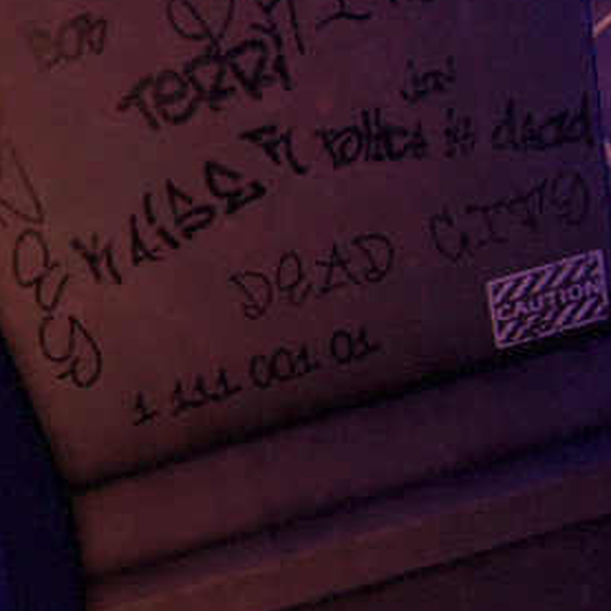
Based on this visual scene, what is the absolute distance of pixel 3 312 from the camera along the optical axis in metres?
4.89

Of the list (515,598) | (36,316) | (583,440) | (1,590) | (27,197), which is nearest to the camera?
(1,590)

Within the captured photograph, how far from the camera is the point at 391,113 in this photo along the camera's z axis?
16.0 feet

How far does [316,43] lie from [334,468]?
10.5 ft

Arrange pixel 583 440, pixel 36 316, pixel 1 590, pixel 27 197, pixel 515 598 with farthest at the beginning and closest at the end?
pixel 515 598 > pixel 583 440 > pixel 36 316 > pixel 27 197 > pixel 1 590

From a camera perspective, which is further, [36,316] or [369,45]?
[36,316]

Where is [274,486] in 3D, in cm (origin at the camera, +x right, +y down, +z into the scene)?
(-28, 135, 572)

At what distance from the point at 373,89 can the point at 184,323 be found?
2160mm

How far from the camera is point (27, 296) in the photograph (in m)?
4.88

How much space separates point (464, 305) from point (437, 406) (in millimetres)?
827

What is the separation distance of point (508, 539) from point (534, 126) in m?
3.00

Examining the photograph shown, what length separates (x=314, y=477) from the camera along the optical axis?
5.75 meters

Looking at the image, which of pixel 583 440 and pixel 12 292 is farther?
pixel 583 440

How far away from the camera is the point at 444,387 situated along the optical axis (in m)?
5.93

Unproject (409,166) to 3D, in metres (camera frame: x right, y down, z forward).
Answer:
(0.71, -1.01, 5.09)

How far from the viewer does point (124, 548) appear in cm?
559

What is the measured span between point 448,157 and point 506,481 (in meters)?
2.39

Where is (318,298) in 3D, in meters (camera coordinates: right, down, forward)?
(0.07, -0.08, 5.40)

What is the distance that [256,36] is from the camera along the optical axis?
14.6 feet

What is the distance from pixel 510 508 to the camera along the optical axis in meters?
5.67

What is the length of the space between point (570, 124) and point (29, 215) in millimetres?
3857

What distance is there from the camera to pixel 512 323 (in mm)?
5856
